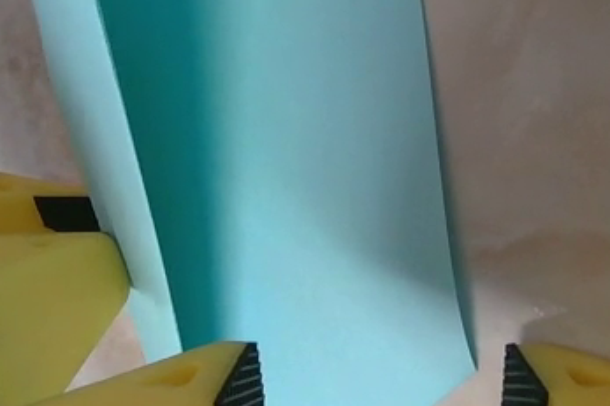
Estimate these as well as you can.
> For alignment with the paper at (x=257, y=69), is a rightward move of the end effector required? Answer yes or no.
no
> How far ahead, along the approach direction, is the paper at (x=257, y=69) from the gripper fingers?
3.7 cm
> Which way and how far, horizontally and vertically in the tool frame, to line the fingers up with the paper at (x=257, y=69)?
left: 2.1 cm; up: 2.9 cm
